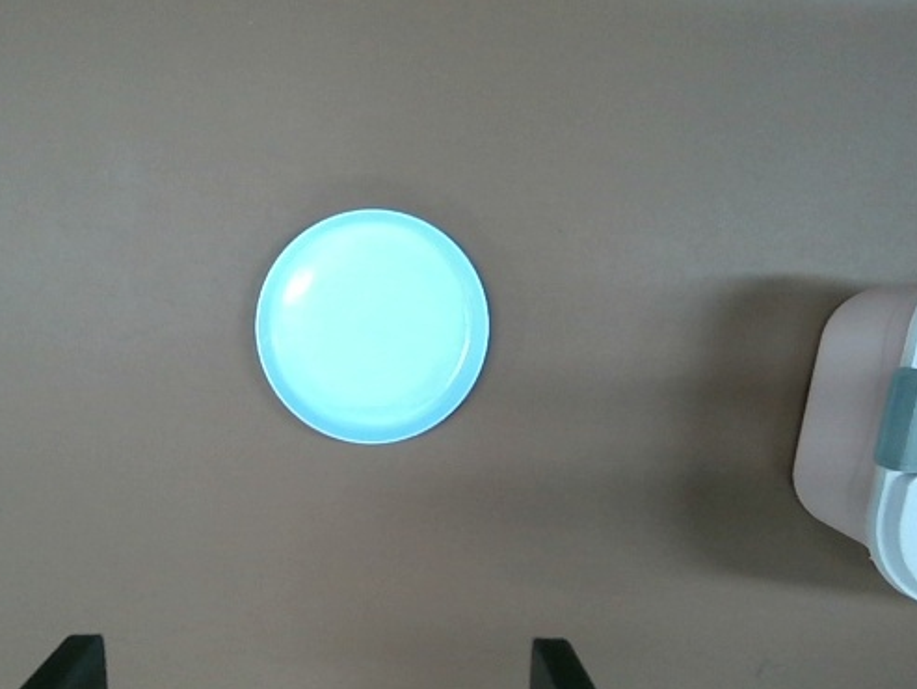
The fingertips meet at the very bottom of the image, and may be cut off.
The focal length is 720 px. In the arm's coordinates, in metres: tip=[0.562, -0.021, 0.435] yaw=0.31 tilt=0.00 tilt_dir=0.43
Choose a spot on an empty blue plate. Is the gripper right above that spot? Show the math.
Empty blue plate: pixel (372, 326)
Going straight down, the gripper lands at: (349, 437)
Gap right in the picture ≈ 0.021 m
Gap up in the picture ≈ 0.089 m
Picture right, in the arm's axes = (cos(yaw), sin(yaw)) = (cos(0.31), sin(0.31)) = (0.952, 0.305)
Picture up, in the arm's axes = (-sin(yaw), cos(yaw)) = (-0.305, 0.952)
Move = gap right × picture right + gap up × picture up = 0.021 × (0.952, 0.305) + 0.089 × (-0.305, 0.952) = (-0.007, 0.091) m
New position = tip + move = (0.562, -0.021) + (-0.007, 0.091) = (0.555, 0.070) m
Distance to move = √((-0.007)² + 0.091²) = 0.091 m
Lined up (within 0.02 m)? 0.091 ≥ 0.02, so no
